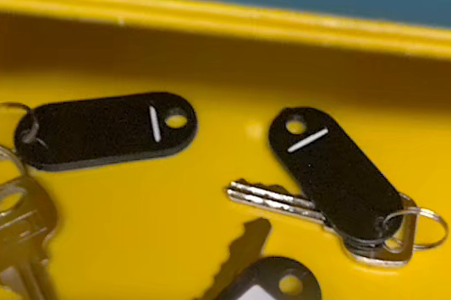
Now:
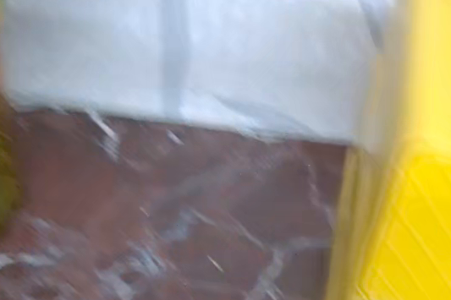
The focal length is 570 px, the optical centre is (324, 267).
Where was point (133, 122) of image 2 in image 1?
out of view
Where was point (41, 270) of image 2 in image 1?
out of view
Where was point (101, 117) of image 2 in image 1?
out of view
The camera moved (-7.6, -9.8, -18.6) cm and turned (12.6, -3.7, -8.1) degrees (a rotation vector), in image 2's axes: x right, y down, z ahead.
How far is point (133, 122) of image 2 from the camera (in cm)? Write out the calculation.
In image 1: out of view, so can't triangulate
Depth by eye ≈ 50.5 cm
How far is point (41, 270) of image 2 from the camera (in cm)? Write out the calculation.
In image 1: out of view, so can't triangulate
Depth by eye ≈ 38.9 cm
